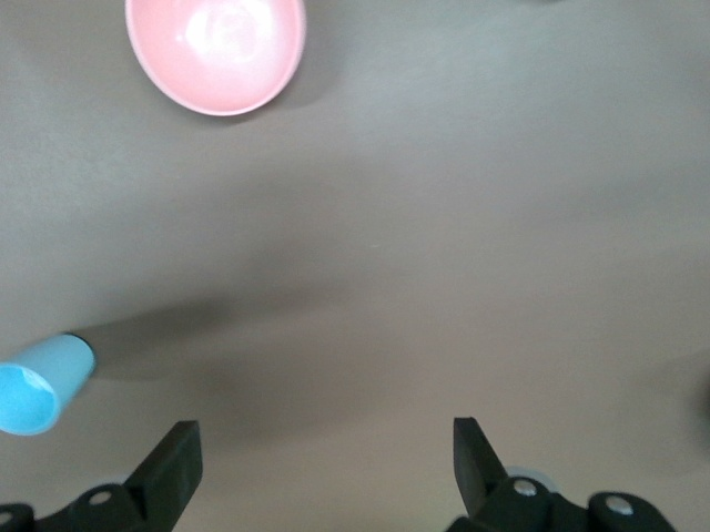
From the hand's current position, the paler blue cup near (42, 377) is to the left.
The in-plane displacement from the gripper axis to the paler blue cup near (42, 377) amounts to 0.28 meters to the left and 0.07 meters down.
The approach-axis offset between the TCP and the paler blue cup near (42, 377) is 0.22 meters.
